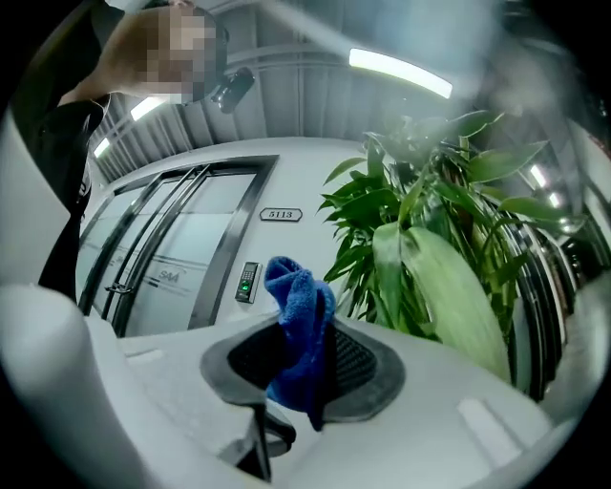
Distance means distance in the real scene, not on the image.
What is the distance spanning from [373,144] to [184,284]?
3.411ft

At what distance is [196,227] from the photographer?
35.13 inches

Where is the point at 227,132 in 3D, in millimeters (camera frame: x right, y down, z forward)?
(-1151, -1615, 1623)

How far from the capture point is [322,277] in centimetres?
64.5

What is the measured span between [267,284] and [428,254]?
13.9cm

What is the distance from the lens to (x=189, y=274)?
696mm

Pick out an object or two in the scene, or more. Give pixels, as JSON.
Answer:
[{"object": "broad leaf", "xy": [450, 287]}]

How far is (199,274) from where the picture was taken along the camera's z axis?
2.286ft

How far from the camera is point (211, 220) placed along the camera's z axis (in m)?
0.928

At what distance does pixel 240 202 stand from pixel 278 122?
144.9 centimetres

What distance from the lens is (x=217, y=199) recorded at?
1059mm

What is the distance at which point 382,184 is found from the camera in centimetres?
35.2

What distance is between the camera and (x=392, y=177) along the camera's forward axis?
12.61 inches

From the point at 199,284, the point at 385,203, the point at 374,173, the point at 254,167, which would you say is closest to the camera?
the point at 385,203

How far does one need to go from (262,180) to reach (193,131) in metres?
1.932

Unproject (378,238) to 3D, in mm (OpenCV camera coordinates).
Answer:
(82, -6, 155)

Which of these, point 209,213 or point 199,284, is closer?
point 199,284

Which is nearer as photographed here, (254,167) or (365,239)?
(365,239)
